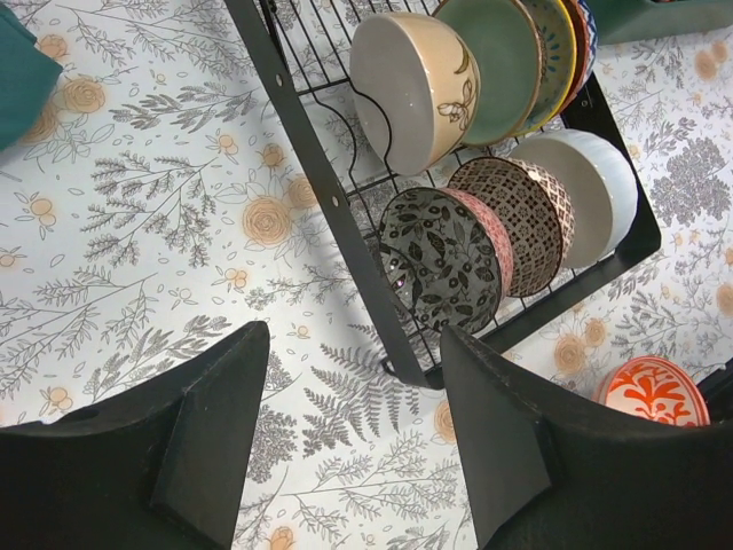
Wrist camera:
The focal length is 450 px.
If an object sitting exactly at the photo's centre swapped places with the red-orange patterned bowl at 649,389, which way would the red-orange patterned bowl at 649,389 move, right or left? left
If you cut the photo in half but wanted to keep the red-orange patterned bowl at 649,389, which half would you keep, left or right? right
